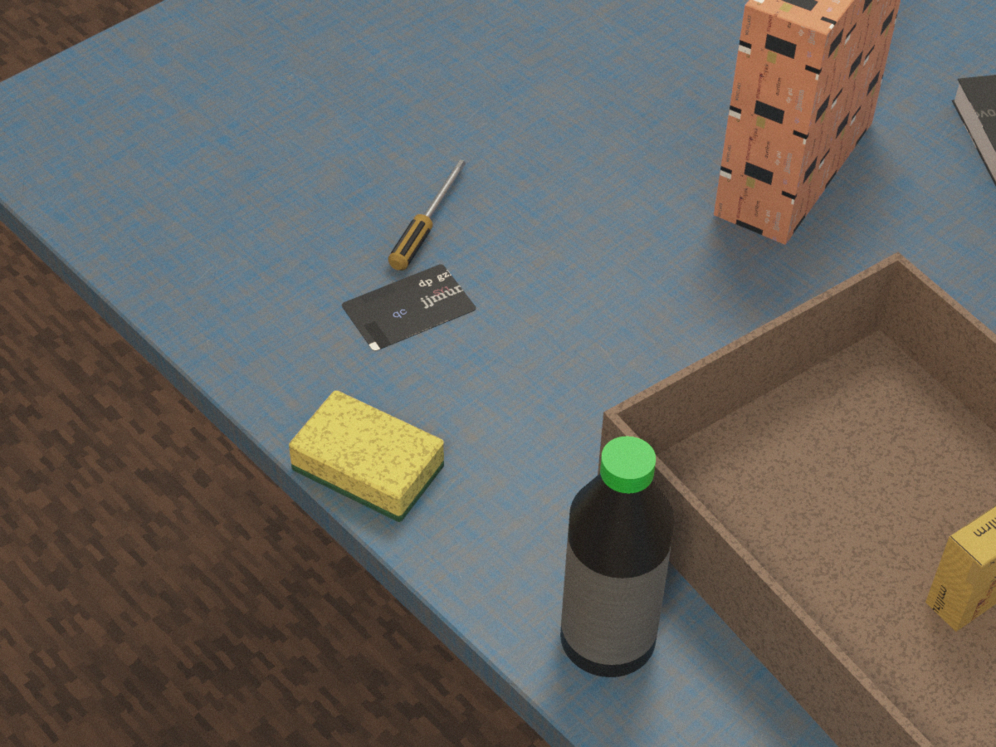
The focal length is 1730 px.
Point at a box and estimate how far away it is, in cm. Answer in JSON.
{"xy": [798, 105], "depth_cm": 123.0}
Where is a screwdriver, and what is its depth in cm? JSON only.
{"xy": [421, 226], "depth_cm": 131.3}
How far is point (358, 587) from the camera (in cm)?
207.1
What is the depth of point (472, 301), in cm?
128.5
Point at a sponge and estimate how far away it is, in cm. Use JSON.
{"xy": [367, 455], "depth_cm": 115.2}
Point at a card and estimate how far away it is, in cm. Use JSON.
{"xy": [407, 307], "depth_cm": 127.9}
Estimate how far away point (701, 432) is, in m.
1.20
